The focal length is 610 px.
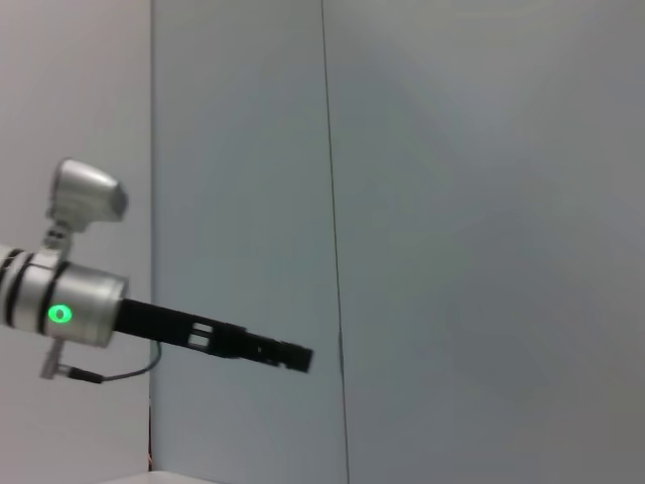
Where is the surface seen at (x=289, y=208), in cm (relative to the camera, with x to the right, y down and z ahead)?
(-5.1, -4.5, 78.5)

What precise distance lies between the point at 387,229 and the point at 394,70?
0.179 metres

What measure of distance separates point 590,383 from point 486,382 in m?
0.097

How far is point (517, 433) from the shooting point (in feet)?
1.849

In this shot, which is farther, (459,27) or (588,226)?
(459,27)

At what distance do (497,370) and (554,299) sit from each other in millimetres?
88

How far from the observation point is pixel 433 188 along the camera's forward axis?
2.102 feet

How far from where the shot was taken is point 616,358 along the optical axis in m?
0.507

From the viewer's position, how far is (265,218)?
0.812 metres

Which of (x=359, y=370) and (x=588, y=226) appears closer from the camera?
(x=588, y=226)

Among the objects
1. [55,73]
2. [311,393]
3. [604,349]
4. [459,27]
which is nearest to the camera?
[604,349]

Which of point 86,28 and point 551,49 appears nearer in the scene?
point 551,49

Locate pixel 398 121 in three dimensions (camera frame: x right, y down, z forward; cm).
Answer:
(7.7, -13.5, 67.7)

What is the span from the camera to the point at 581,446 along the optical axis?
52.5 centimetres

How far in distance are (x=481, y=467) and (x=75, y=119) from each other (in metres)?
0.719

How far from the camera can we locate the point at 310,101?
771mm

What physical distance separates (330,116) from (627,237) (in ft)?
1.229

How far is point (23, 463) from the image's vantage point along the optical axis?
800mm

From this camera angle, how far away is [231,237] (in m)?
0.858

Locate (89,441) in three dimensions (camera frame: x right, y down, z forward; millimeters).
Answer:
(-340, 280, 874)

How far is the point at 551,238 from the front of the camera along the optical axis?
55.2 cm

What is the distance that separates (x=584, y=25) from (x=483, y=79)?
102 millimetres

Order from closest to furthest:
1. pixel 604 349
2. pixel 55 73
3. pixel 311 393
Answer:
1. pixel 604 349
2. pixel 311 393
3. pixel 55 73
